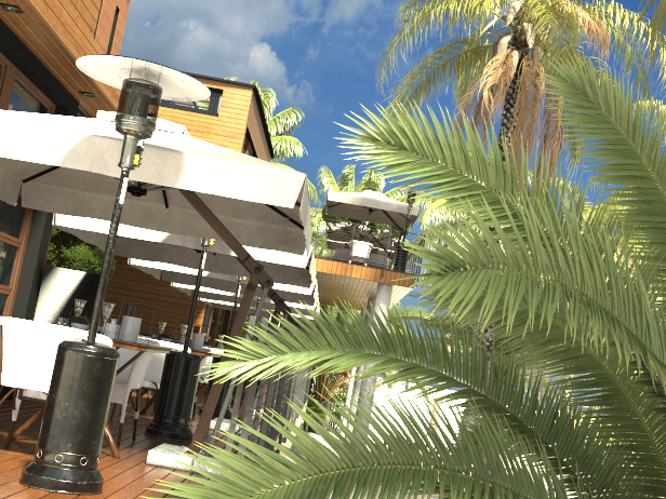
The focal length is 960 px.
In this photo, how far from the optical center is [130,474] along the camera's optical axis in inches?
222

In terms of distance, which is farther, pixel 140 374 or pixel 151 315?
pixel 151 315

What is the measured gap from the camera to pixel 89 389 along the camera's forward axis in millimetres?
4769

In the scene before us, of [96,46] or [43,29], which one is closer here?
[43,29]

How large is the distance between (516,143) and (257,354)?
15.1 metres

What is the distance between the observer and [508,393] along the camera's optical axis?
4.24 meters

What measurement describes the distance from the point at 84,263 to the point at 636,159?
43.9ft

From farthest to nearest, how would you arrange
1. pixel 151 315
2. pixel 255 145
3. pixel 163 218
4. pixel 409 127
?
pixel 255 145 → pixel 151 315 → pixel 163 218 → pixel 409 127

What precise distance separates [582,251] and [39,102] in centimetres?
719

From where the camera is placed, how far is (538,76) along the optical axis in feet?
67.7

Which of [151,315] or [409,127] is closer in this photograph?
[409,127]

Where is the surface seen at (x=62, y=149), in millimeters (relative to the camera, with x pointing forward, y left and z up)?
(5510, 1528, 564)

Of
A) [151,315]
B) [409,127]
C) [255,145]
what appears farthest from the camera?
[255,145]

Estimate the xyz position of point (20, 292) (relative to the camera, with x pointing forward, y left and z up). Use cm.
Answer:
(922, 296, -41)

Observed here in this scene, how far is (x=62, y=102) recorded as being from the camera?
9224 mm

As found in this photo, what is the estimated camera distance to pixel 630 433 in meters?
4.45

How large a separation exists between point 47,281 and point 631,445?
7.81m

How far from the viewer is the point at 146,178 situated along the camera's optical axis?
550cm

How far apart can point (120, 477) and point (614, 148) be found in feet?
10.6

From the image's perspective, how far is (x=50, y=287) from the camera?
35.2 ft

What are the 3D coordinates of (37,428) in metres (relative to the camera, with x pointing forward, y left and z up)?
(7.21, 2.19, -1.33)

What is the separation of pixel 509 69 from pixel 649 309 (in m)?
16.7

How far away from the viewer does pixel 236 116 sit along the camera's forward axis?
23.1m
